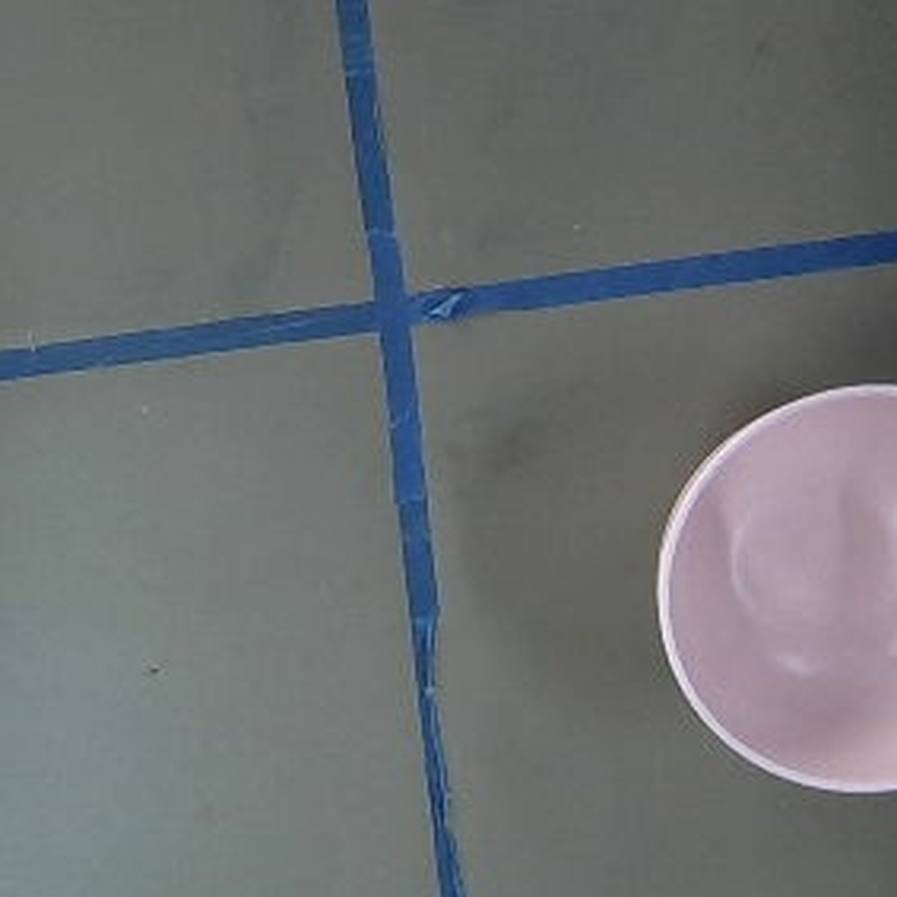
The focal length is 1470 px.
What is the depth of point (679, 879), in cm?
49.1
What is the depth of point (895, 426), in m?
0.440
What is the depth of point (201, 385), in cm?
47.9
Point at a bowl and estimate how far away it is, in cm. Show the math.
Position in the image: (866, 556)
Endpoints: (870, 385), (870, 790)
Span in the image = 790 − 385 = 405 px
Real span ≈ 11.9 cm
Distance from the camera = focal length × real span / span in the image = 1470 × 11.9 / 405 = 43.2 cm
